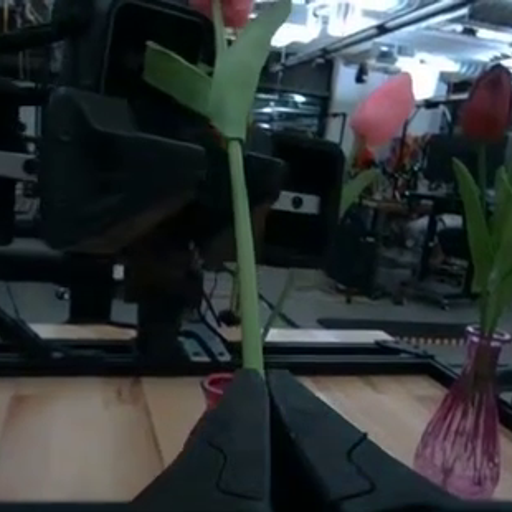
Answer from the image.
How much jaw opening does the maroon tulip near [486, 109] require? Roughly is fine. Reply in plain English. The width of the maroon tulip near [486, 109] is 3 centimeters.
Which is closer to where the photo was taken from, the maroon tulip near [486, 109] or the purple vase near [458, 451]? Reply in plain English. Looking at the maroon tulip near [486, 109] and the purple vase near [458, 451], what sits nearer the lens is the maroon tulip.
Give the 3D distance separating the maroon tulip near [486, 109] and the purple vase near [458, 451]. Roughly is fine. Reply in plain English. The direct distance between the maroon tulip near [486, 109] and the purple vase near [458, 451] works out to 26 centimeters.
